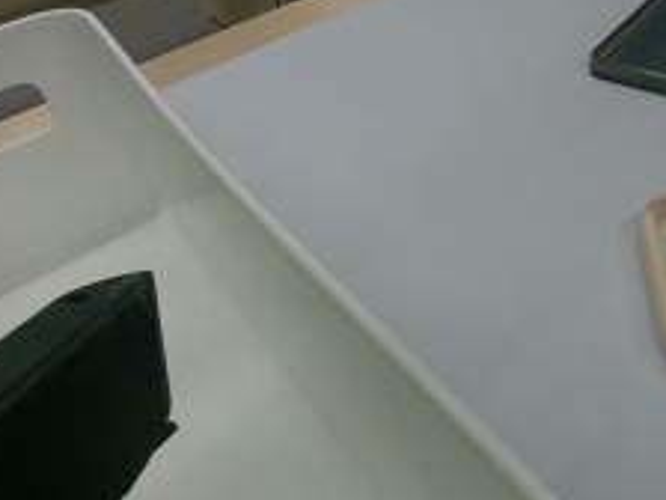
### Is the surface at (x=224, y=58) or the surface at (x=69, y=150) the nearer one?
surface at (x=69, y=150)

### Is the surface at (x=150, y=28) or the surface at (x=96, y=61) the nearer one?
surface at (x=96, y=61)

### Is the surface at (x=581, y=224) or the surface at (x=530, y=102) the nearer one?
surface at (x=581, y=224)

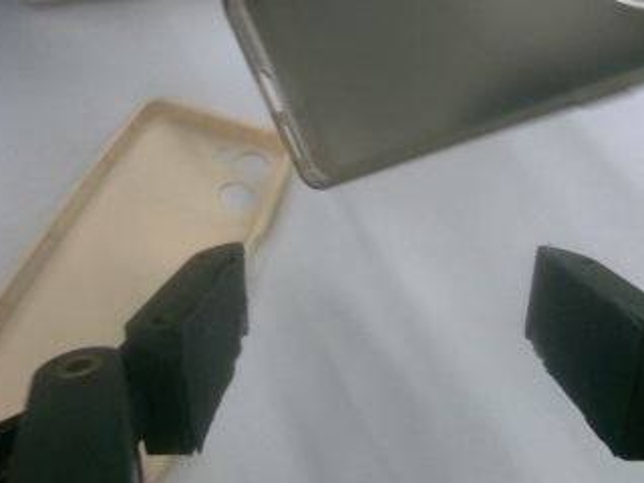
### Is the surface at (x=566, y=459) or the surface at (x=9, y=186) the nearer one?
surface at (x=566, y=459)

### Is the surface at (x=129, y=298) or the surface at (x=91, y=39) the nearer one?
surface at (x=129, y=298)

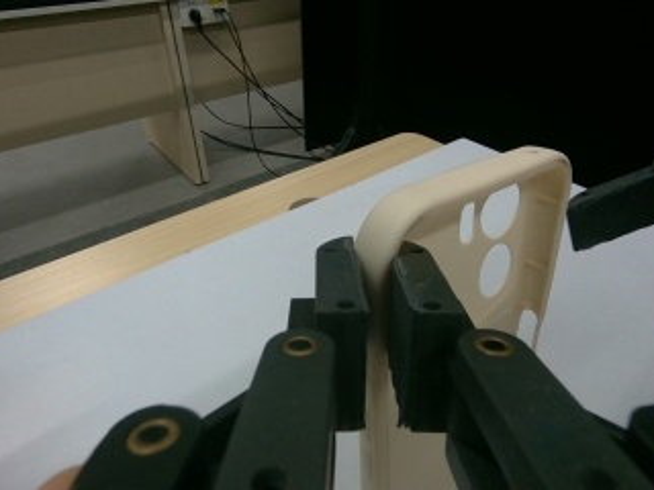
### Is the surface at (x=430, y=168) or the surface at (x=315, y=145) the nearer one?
surface at (x=430, y=168)

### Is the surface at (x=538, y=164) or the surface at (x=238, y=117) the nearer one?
surface at (x=538, y=164)

